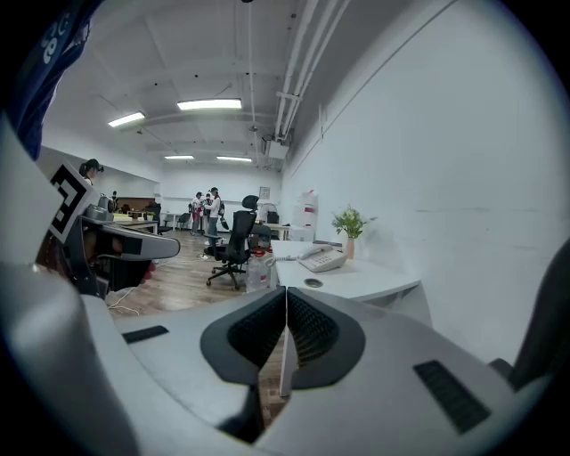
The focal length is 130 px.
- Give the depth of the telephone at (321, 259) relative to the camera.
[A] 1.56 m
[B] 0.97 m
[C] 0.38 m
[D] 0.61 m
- D
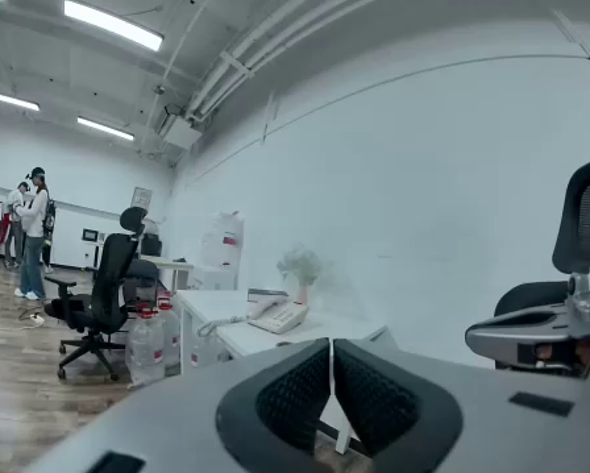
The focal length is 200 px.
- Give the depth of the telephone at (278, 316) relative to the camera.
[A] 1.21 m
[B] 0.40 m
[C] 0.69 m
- C
